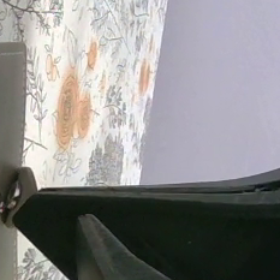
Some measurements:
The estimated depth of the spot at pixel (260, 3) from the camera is 74 centimetres.
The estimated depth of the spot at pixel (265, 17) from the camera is 73 centimetres.
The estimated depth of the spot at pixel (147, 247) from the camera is 15 centimetres.
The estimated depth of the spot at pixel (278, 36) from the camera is 72 centimetres.
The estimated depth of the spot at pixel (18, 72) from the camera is 17 centimetres.
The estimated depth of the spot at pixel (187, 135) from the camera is 71 centimetres.
